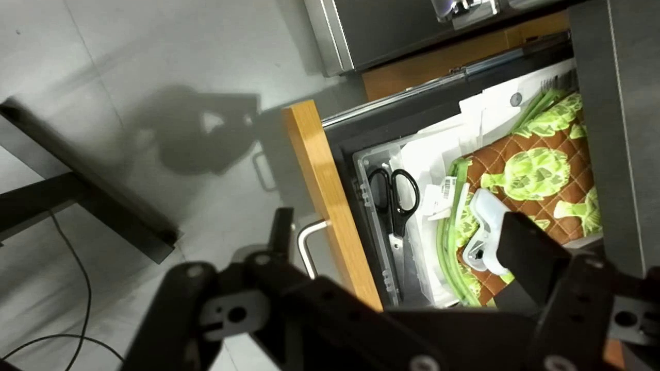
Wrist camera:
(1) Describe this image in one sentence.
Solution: A dark gripper hovers over an open drawer with a wooden front, which holds black-handled scissors, a brown quilted cloth with a green print and other items.
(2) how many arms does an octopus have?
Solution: An octopus has eight arms.
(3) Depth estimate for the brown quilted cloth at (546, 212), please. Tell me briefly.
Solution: It's about 0.41 m away.
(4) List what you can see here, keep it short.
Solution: An open drawer with a metal handle, black-handled scissors, a quilted cloth, a pale plastic clip-like item, white papers or packaging, a grey floor, a cable and part of a gripper.
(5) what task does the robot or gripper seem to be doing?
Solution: Reaching into or over an open drawer, maybe to pick or place something.
